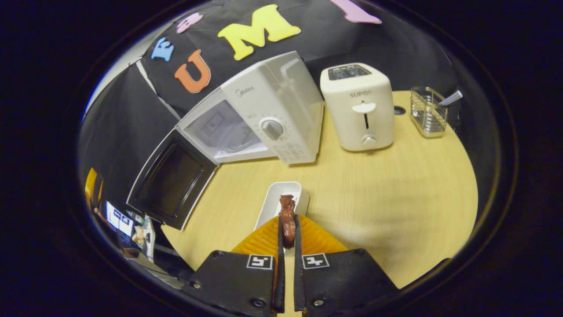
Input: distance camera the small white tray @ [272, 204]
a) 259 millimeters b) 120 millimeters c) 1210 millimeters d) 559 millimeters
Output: a
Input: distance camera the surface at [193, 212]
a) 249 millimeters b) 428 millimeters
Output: b
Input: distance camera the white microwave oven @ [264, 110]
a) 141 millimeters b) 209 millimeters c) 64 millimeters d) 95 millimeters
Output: b
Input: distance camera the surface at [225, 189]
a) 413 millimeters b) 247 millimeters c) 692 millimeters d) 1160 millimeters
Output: a
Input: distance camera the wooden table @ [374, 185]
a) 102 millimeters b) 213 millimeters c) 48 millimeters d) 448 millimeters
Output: b
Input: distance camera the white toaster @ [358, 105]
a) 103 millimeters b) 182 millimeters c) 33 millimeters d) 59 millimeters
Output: b
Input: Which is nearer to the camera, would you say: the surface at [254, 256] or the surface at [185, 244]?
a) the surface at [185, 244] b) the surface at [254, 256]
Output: b
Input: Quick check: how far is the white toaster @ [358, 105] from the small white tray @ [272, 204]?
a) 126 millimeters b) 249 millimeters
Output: b
